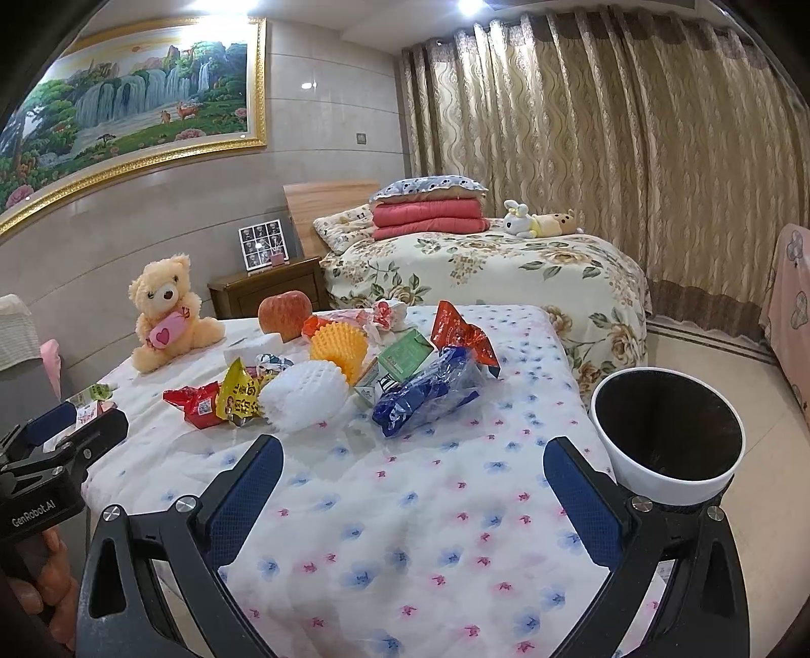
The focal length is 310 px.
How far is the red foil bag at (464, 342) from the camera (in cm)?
31.4
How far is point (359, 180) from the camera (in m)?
1.931
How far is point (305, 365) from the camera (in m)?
0.261
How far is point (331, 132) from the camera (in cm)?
171.7
